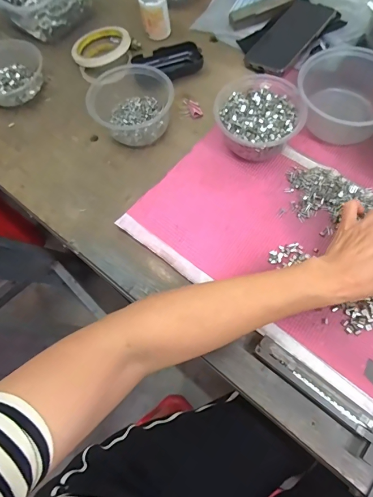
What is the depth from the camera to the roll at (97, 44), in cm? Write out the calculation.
Opposite edges: (72, 57), (130, 36)
Actual size across the view ≈ 10.2 cm
Apparent size = √((130 − 72)² + (57 − 36)²) = 62 px
Focal length ≈ 350 px
Distance = focal length × actual size / apparent size = 350 × 10.2 / 62 = 57.6 cm
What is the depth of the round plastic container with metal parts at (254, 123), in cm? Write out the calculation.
Opposite edges: (214, 116), (306, 116)
Actual size across the view ≈ 12.5 cm
Apparent size = 306 − 214 = 92 px
Distance = focal length × actual size / apparent size = 350 × 12.5 / 92 = 47.6 cm
